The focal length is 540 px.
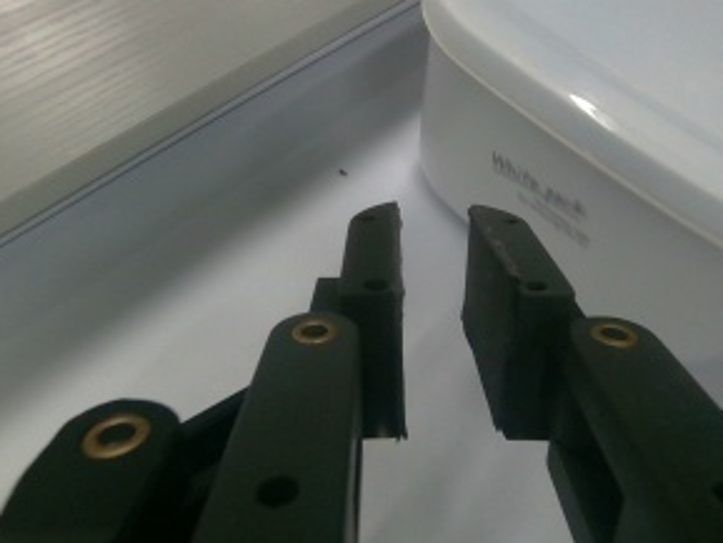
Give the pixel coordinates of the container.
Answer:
(669, 153)

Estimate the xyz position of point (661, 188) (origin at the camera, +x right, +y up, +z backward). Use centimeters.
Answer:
(5.9, 1.6, -10.2)

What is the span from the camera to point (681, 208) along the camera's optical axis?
10.1cm

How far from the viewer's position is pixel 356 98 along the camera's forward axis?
185 millimetres

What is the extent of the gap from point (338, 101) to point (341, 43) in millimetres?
26

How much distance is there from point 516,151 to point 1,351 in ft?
0.438

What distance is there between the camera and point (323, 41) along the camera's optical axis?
185 mm

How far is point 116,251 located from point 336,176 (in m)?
0.066

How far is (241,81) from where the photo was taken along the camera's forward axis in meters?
0.171

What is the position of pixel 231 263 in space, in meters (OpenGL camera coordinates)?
(-0.035, 0.002, -0.151)

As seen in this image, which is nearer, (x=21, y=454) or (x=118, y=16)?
(x=21, y=454)

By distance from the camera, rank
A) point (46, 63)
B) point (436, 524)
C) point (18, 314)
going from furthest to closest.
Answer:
1. point (46, 63)
2. point (18, 314)
3. point (436, 524)

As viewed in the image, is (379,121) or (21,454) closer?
(21,454)

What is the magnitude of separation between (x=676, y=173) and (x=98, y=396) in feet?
0.444

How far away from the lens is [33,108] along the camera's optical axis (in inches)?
6.22

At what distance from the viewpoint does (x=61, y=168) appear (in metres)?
0.147

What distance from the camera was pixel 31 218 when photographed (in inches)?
5.94

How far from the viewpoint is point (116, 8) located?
182mm
